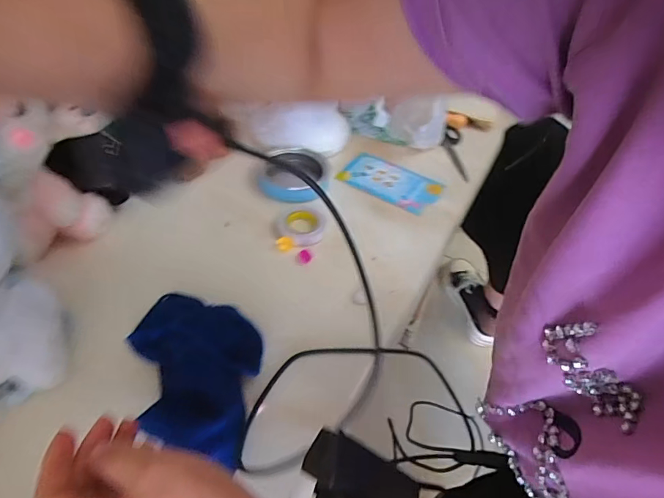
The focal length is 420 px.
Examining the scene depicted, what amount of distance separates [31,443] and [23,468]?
1.8 cm

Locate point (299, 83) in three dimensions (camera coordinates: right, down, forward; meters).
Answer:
(-0.022, -0.111, 0.280)

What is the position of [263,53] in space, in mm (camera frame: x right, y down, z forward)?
(-42, -120, 257)

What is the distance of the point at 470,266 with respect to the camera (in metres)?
1.099

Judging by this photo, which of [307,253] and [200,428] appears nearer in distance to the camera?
[200,428]

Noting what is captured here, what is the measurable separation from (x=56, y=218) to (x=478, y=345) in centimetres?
87.3

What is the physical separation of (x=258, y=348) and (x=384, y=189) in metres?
0.314

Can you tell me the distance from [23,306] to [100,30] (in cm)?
28.6

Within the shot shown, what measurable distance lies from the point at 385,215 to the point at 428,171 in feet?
0.537

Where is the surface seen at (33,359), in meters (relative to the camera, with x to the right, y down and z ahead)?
(-0.247, 0.091, 0.347)

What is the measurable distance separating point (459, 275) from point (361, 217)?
56.7 cm

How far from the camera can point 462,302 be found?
1.023 meters

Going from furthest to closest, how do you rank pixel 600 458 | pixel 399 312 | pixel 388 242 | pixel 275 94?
pixel 388 242 → pixel 399 312 → pixel 275 94 → pixel 600 458

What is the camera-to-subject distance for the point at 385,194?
0.600 meters

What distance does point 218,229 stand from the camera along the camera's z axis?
0.519 m

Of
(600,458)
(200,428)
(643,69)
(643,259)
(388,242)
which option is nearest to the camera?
(643,69)

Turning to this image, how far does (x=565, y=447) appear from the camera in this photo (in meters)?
0.223

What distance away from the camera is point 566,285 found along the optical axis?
7.95 inches

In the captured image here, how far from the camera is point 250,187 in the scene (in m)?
0.574

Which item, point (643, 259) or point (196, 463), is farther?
point (196, 463)

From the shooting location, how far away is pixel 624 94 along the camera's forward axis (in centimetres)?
15.8

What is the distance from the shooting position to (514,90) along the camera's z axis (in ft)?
0.693

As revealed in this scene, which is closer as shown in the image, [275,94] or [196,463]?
[196,463]
